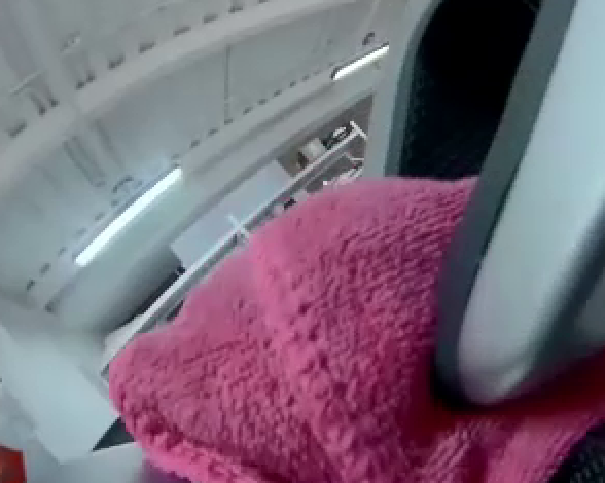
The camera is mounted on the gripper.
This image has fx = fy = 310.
(1) Estimate the camera's range to pixel <233, 175>.
Solution: ~3.85 m
(2) In this picture, how far from the camera is pixel <241, 79>?
Solution: ~3.08 m
(3) Based on this photo, what's the distance between pixel <225, 181> and pixel <233, 175>?
Solution: ~0.12 m
(4) If I'm looking through this camera, how far away is pixel <188, 44>?
Solution: ~2.06 m
(5) Give the 3D distance separating pixel <169, 183> and pixel <188, 44>.
Solution: ~1.15 m
(6) Which lies at a shorter distance from the camera: pixel <169, 183> or pixel <270, 99>?
Solution: pixel <169, 183>
(7) Estimate the distance between the camera and pixel <225, 181>.
Solution: ~3.81 m
(8) the depth at pixel <354, 66>?
Solution: ~3.67 m
